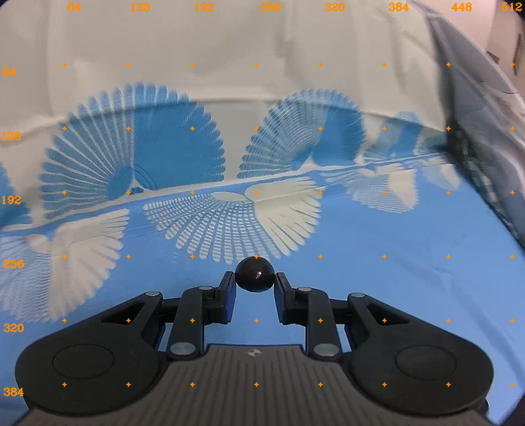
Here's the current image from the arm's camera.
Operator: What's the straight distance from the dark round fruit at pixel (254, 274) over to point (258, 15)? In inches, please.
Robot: 12.5
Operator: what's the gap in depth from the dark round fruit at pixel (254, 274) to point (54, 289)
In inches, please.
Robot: 2.6
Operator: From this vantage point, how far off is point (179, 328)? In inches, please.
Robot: 2.8
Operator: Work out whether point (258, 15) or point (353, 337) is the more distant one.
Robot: point (258, 15)
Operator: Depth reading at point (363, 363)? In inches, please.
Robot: 2.0
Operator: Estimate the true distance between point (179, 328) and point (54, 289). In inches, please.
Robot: 10.4
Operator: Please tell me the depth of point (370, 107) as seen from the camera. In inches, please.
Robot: 16.1
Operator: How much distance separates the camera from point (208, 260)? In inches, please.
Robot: 11.1
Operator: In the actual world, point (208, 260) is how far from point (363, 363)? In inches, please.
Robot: 9.7
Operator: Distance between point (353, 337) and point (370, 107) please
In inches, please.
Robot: 18.2
